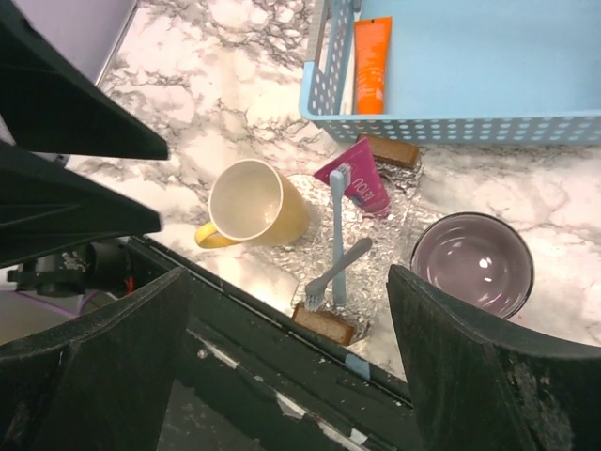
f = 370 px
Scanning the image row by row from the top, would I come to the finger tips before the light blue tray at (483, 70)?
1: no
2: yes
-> 1
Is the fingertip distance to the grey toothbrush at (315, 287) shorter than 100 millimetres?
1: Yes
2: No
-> 2
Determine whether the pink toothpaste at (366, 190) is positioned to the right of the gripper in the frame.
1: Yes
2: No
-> 1
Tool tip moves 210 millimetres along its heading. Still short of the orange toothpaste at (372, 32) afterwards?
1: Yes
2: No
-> 1
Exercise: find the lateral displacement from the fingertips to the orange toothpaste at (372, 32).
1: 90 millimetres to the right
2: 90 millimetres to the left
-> 1
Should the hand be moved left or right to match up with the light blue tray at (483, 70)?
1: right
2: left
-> 1
